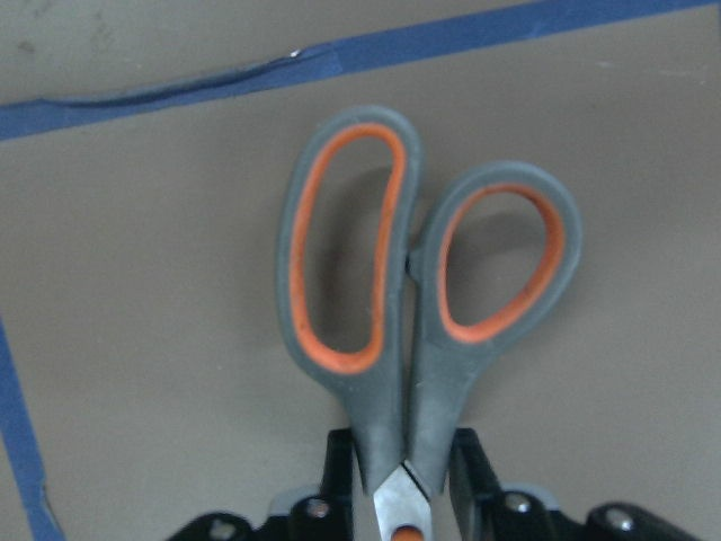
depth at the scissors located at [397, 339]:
147 mm
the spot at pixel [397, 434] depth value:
145 mm
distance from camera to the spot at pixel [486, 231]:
162 mm
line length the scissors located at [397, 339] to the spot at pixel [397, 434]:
26 mm
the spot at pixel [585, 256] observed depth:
166 mm
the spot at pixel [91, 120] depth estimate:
150 mm
